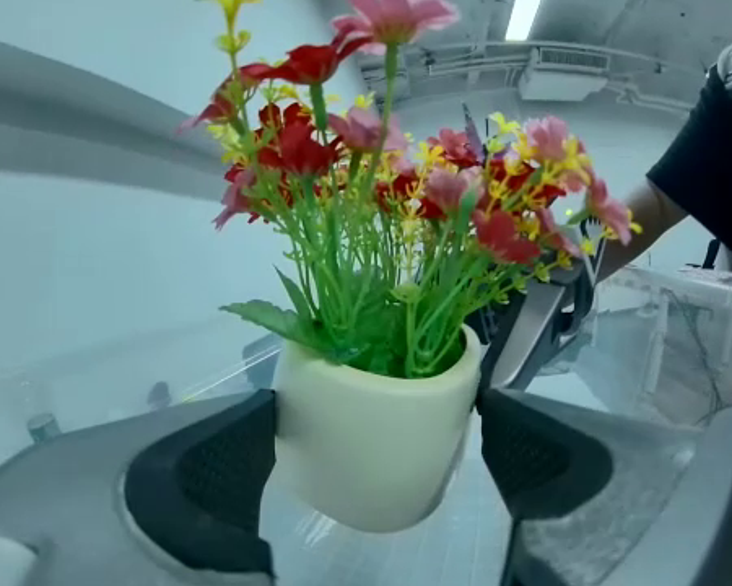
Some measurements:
How far off is point (249, 61) from whoever took this picture?
=> about 0.63 m
How far is point (425, 132) from where the picture was taken?
=> about 2.68 m
Point (500, 100) nearer to the lens than point (158, 267)? True or false?
=> false
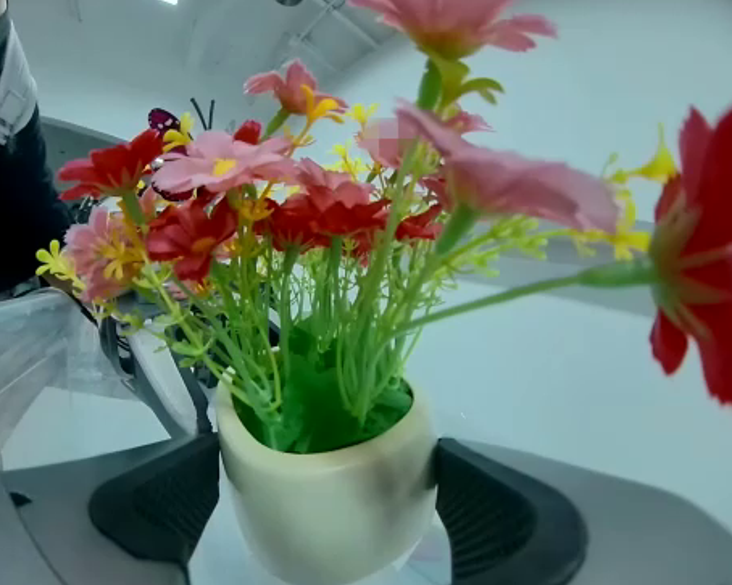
How far off is point (537, 332) from whoever took this picture?
=> about 0.61 m
How far is point (518, 368) from where the picture was taken?
=> about 0.61 m
Point (303, 150) nearer to the lens than point (507, 405)? True or false?
=> false
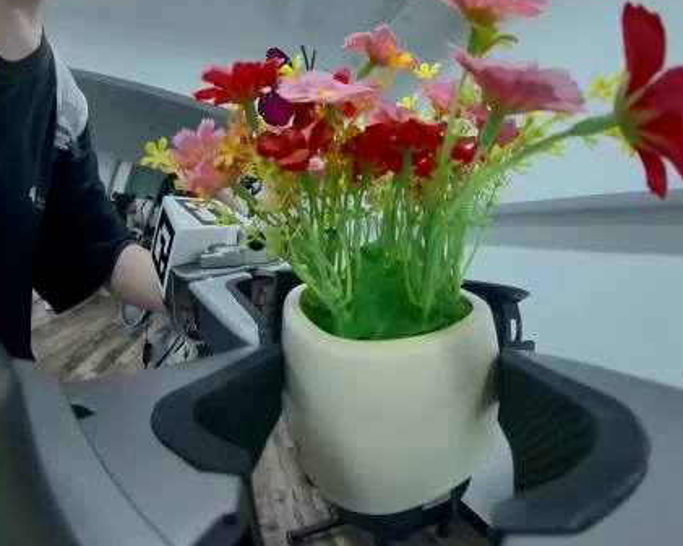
How far off is point (555, 282) from whoever took this picture?
=> about 0.72 m
How far is point (573, 268) from where the picture was taken?
=> about 0.66 m
Point (187, 75) nearer to the lens than point (356, 55)? True or false?
=> true
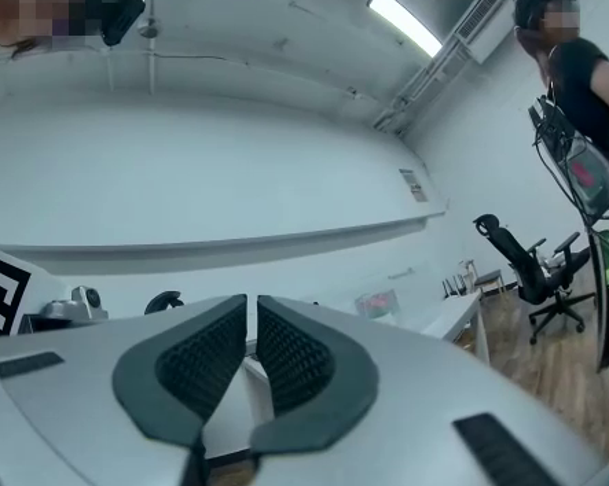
How far off is point (374, 81) from whoever took this picture?
=> about 2.46 m
How far is point (250, 63) from where the picture was taken?
=> about 1.46 m
Point (296, 121) nearer to the lens than point (158, 59)? True or false?
=> false
